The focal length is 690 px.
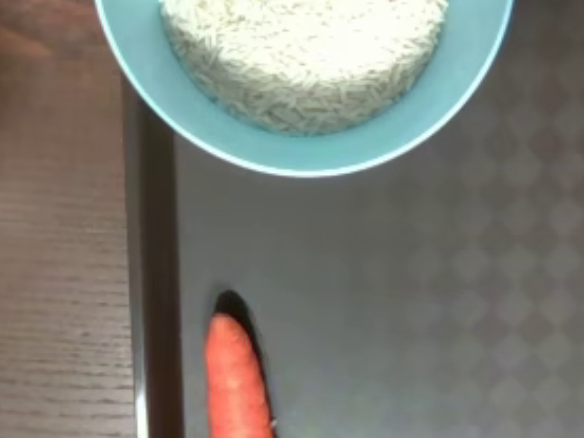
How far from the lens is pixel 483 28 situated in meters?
0.208

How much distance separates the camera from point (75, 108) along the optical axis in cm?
25.0

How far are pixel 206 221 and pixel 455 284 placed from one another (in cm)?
9.6

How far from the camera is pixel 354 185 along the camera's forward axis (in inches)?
9.91

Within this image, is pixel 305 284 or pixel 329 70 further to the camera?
pixel 305 284

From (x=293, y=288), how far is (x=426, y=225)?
55mm

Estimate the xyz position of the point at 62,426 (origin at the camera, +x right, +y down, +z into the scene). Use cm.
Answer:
(-8.7, 8.0, 26.4)

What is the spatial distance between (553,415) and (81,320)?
0.612 feet

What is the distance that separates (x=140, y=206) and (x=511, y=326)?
0.145 meters

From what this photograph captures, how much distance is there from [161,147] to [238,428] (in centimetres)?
10.3

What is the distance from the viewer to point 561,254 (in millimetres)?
255

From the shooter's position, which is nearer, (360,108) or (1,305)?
(360,108)

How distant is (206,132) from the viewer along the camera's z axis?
0.209 metres

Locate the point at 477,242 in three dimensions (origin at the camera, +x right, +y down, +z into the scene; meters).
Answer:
(0.070, 0.009, 0.254)

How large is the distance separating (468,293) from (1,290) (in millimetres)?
174

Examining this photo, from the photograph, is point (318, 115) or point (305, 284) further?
point (305, 284)

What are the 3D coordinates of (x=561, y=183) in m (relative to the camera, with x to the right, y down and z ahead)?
(0.101, -0.013, 0.252)

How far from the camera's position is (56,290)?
0.257m

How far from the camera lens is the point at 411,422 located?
0.263 metres

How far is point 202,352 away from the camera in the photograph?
10.14 inches

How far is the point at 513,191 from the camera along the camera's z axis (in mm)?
252
